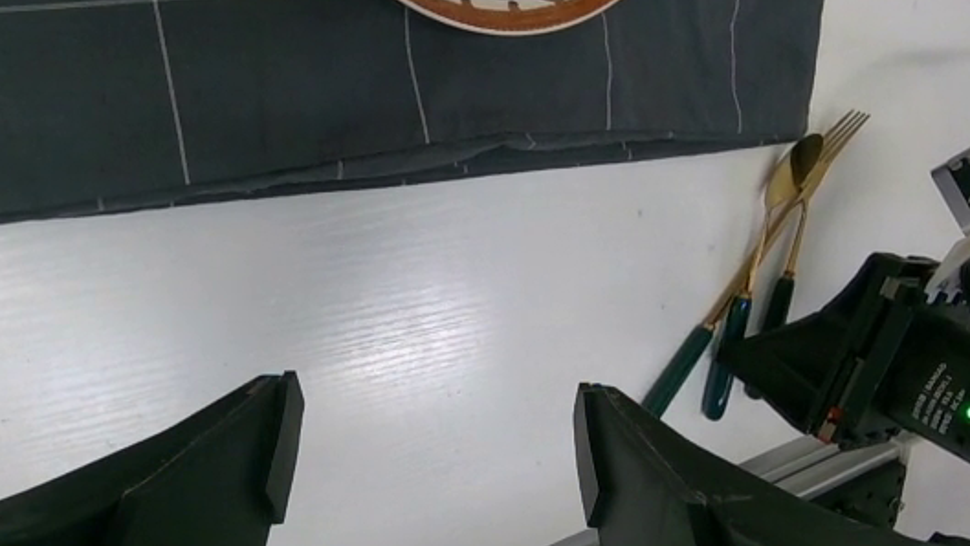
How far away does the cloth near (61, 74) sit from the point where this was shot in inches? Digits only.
9.4
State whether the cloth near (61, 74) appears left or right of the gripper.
left
